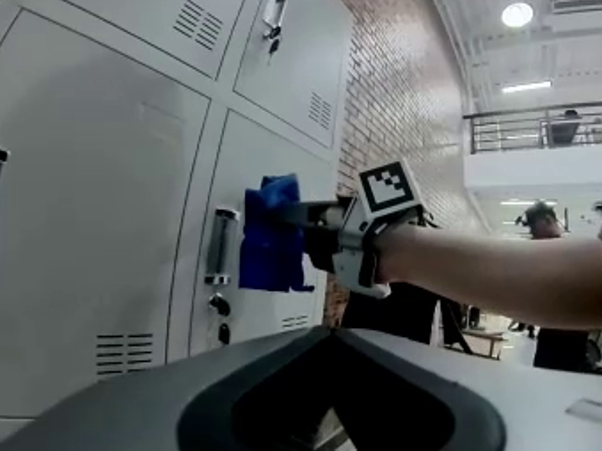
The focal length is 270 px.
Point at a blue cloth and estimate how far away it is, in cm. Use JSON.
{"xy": [272, 247], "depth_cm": 34.2}
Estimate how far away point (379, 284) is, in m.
0.318
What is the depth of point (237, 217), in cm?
37.9
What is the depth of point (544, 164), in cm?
384.3
